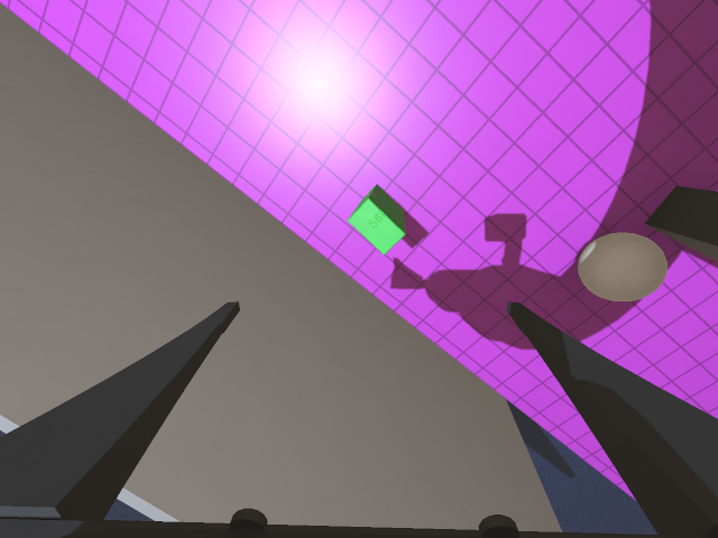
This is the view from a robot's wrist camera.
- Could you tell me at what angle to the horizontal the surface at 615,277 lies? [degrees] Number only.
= 36
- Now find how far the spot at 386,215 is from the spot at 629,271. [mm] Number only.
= 223
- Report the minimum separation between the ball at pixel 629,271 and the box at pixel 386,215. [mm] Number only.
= 180
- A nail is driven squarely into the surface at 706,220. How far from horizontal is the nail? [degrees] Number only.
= 0
